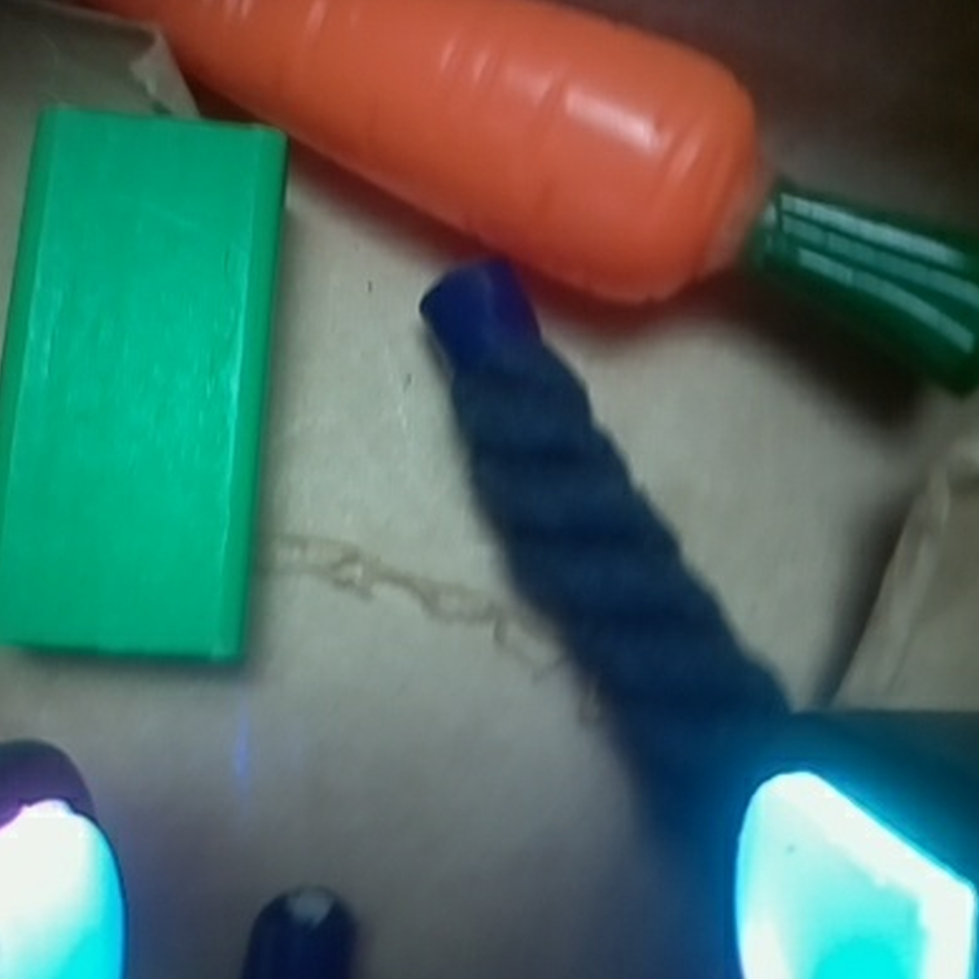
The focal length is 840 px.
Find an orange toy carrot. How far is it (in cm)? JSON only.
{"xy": [576, 140], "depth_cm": 8.7}
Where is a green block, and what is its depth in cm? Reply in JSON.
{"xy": [122, 495], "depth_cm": 8.8}
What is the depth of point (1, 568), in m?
0.086
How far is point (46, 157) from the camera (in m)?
0.093
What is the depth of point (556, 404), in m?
0.093
